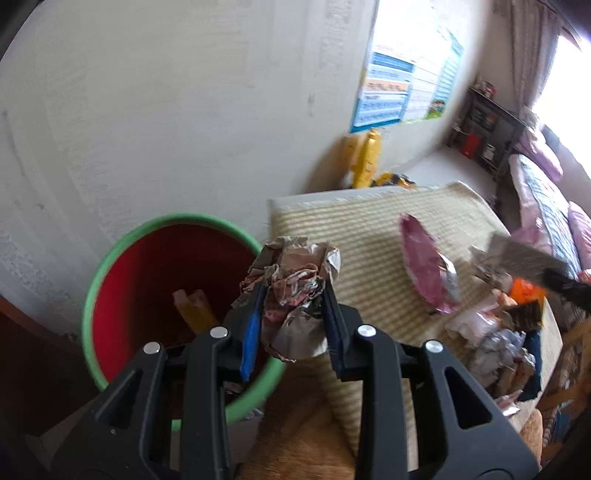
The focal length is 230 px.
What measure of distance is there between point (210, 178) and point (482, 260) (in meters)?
0.520

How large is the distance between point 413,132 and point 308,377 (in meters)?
1.259

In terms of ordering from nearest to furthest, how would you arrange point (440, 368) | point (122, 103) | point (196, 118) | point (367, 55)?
point (440, 368), point (122, 103), point (196, 118), point (367, 55)

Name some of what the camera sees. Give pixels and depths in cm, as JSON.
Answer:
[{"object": "crumpled foil wrapper", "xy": [296, 292], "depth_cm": 10.7}, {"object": "table", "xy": [362, 222], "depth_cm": 32.9}, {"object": "trash bin", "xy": [111, 255], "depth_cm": 21.3}]

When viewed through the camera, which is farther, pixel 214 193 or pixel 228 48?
pixel 214 193

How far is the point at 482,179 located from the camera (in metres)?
1.532

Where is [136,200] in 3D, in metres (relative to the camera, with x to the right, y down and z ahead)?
(-0.287, -0.057, 0.342)

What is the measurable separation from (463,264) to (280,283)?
1.120 ft

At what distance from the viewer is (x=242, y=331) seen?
0.078 m

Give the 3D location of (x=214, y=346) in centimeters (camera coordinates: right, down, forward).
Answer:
(-2.7, 3.9, 6.7)

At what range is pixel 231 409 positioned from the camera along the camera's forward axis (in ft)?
0.435

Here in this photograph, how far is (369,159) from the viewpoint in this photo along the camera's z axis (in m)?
0.675

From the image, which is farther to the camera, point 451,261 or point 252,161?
point 252,161

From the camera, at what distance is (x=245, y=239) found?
25.1 centimetres

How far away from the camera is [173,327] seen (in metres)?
0.334

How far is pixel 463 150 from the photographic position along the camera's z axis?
1.781 metres

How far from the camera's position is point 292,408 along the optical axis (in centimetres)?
20.4

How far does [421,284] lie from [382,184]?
0.711 metres
